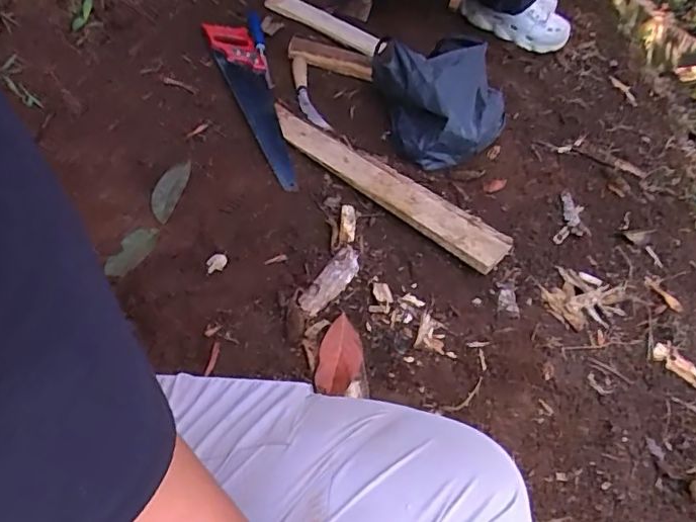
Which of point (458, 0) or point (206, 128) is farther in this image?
point (458, 0)

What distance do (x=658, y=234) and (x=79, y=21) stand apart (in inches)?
42.68

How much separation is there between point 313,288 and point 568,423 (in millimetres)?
374

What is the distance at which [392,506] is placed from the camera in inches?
15.39

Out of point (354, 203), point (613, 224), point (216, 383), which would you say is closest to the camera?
point (216, 383)

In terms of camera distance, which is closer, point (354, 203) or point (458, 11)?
point (354, 203)

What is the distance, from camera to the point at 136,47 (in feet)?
3.387

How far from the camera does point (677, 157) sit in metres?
1.410

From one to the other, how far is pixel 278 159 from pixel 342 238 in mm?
211

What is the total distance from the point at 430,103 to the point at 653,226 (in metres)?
0.481

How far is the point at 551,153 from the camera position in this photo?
3.737 ft

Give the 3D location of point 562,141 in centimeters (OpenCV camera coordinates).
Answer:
(45.6, -25.4, 119.0)

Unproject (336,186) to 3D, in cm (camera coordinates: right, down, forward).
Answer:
(-1.9, -12.3, 94.0)

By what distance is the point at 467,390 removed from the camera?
27.67 inches

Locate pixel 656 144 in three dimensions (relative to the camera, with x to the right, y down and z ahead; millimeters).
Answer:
(755, -287, 1369)

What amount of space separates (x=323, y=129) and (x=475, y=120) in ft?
0.936

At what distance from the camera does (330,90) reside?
1.144 metres

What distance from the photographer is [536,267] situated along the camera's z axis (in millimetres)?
877

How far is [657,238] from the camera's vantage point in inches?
40.04

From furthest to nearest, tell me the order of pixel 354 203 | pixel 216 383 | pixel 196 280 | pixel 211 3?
pixel 211 3, pixel 354 203, pixel 196 280, pixel 216 383

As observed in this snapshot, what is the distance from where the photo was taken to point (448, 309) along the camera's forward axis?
790mm

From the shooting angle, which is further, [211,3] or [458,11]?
[458,11]

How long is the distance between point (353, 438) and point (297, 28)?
110.3 centimetres
